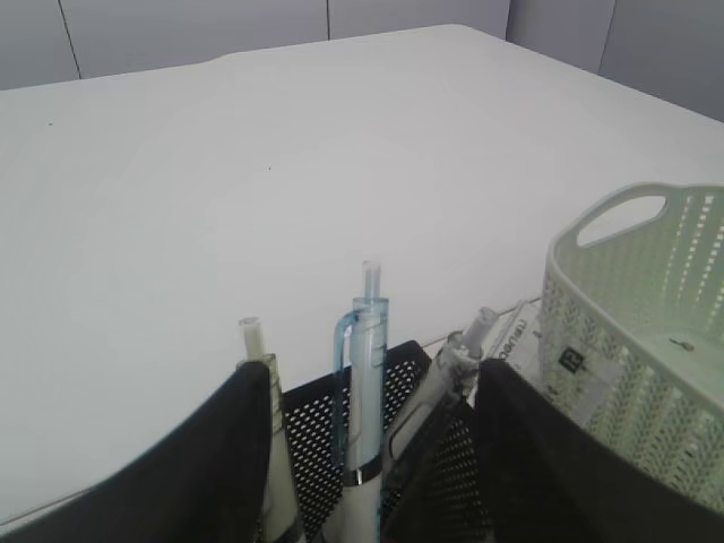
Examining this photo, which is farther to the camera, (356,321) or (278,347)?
(278,347)

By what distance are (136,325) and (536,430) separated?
300 mm

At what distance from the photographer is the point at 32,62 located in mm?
794

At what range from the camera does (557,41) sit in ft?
3.435

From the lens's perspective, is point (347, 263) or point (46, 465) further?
point (347, 263)

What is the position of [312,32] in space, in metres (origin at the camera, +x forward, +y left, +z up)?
(0.942, 0.084, 0.371)

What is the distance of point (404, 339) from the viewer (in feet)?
1.089

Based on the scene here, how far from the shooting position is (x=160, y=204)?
1.481 ft

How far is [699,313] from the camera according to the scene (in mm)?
327

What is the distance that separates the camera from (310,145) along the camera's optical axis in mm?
548

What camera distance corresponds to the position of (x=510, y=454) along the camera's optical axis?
0.095 m

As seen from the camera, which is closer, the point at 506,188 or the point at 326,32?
the point at 506,188

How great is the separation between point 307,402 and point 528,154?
1.444ft

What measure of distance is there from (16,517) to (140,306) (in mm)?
138

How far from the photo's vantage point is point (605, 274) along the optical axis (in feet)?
0.970

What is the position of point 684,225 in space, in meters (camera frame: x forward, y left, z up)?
(0.308, -0.177, 0.015)

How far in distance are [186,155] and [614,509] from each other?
1.674ft
